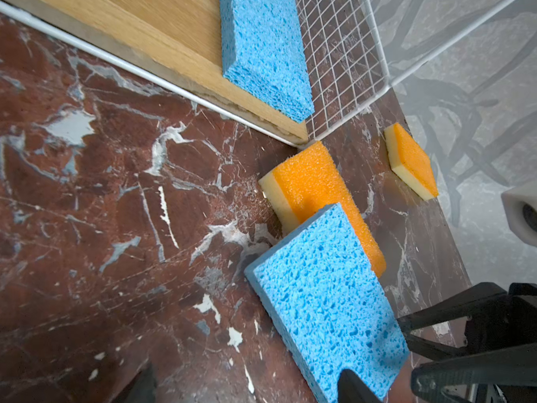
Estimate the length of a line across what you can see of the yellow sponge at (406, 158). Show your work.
Physical size ≈ 12.8 cm
Edge pixels: (384, 132), (437, 195)
Size in pixels = √((437 − 384)² + (195 − 132)²) = 82 px
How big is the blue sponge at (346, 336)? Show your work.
Physical size ≈ 12.0 cm
Edge pixels: (289, 234), (381, 398)
Size in pixels = √((381 − 289)² + (398 − 234)²) = 188 px
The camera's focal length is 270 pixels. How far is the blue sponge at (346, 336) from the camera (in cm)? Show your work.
Depth = focal length × physical size / size in pixels = 270 × 12.0 / 188 = 17.2 cm
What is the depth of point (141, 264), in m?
0.124
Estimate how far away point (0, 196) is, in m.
0.098
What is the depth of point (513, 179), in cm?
47.3
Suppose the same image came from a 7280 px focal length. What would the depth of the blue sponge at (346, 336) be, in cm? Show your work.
Depth = focal length × physical size / size in pixels = 7280 × 12.0 / 188 = 464.7 cm
